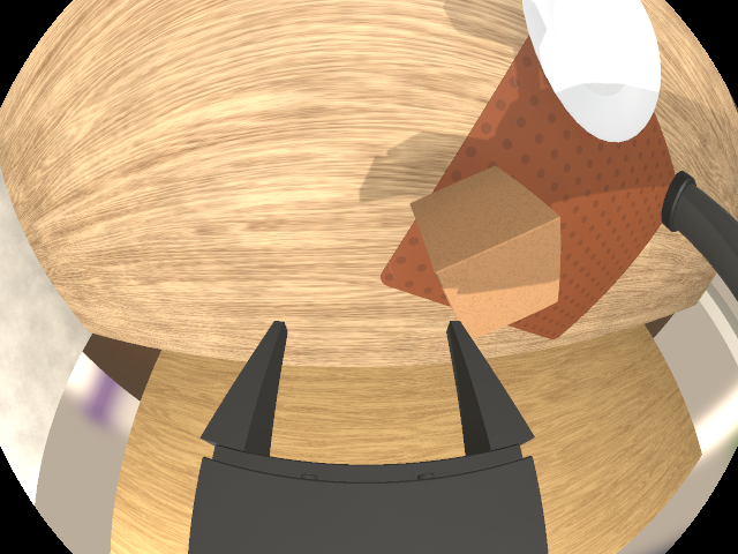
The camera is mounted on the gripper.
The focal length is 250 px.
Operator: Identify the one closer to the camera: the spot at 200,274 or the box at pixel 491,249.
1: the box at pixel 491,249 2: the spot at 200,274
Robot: 1: the box at pixel 491,249
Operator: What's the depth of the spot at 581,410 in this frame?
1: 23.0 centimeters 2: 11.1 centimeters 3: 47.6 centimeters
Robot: 3: 47.6 centimeters
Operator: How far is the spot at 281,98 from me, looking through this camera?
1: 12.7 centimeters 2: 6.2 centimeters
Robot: 1: 12.7 centimeters
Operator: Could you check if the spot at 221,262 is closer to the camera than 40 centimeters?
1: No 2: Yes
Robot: 2: Yes
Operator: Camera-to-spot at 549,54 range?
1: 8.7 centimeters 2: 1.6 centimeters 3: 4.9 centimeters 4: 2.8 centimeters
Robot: 1: 8.7 centimeters
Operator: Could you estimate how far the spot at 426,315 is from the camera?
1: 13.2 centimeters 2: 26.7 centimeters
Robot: 2: 26.7 centimeters
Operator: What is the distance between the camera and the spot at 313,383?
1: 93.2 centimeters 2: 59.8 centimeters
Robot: 2: 59.8 centimeters
